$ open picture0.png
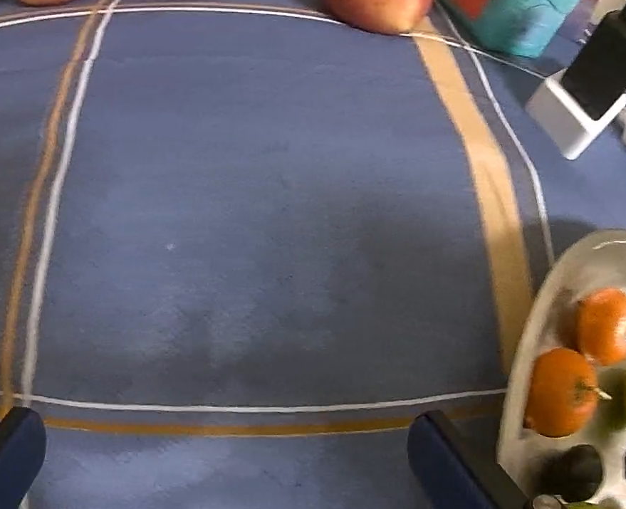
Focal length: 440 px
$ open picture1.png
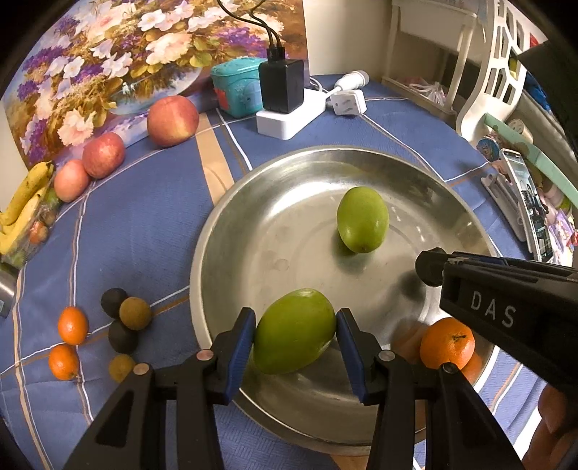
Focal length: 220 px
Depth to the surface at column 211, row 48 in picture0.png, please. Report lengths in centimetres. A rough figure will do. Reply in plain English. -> 21 centimetres or so.
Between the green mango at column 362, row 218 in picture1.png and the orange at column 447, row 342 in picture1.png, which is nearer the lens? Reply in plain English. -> That's the orange.
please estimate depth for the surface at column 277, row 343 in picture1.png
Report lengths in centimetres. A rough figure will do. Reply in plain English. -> The depth is 10 centimetres.
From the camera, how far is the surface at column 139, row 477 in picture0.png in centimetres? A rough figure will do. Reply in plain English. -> The surface at column 139, row 477 in picture0.png sits about 12 centimetres away.
